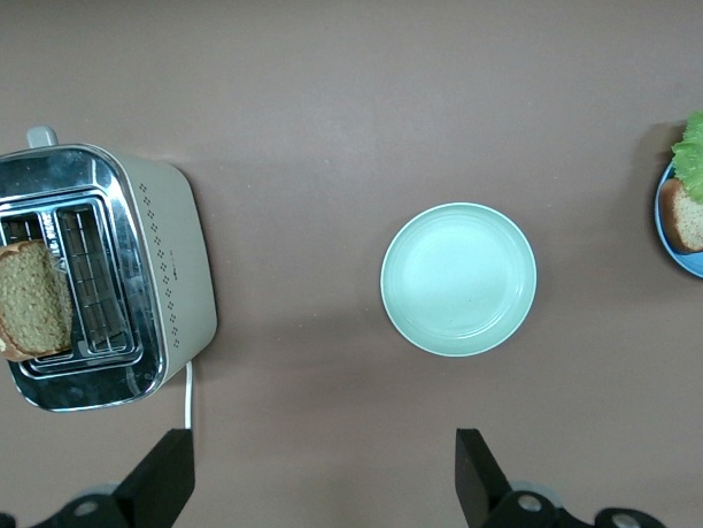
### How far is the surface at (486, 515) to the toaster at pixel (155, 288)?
Approximately 38.3 cm.

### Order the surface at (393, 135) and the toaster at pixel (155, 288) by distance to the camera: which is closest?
The toaster at pixel (155, 288).

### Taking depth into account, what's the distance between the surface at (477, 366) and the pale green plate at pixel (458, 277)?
Roughly 12.6 cm.

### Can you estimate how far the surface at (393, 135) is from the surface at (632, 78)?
~30.8 cm

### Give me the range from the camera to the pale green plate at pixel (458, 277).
About 58.4 cm from the camera.

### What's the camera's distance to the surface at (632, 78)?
It's roughly 55.5 cm from the lens.

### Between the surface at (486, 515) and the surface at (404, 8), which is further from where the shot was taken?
That would be the surface at (404, 8).

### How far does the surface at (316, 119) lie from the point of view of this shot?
56.8 cm, roughly.

